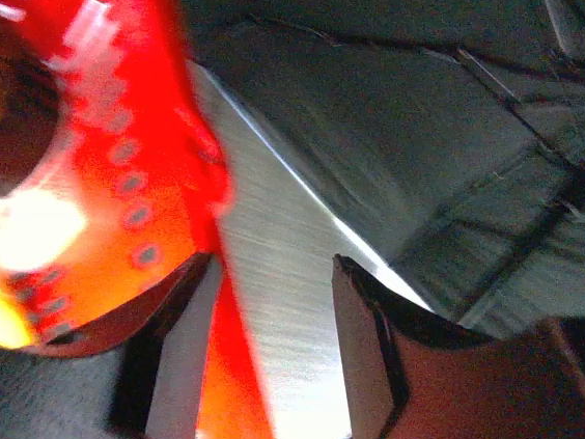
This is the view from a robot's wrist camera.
Q1. Estimate depth: the point at column 329, row 392. In meters, please. Answer in JSON.
A1. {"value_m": 0.490}

Q2. Estimate depth: the point at column 389, row 270. In meters, please. Answer in JSON.
A2. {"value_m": 0.657}

Q3. Estimate depth: the point at column 317, row 279. In meters, please. Answer in JSON.
A3. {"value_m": 0.536}

Q4. Estimate depth: the point at column 435, row 196. In meters, please. Answer in JSON.
A4. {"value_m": 0.559}

Q5. Estimate depth: the point at column 410, row 97. In meters, please. Answer in JSON.
A5. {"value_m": 0.510}

Q6. Estimate depth: the point at column 123, row 355. In meters, please. Answer in JSON.
A6. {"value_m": 0.064}

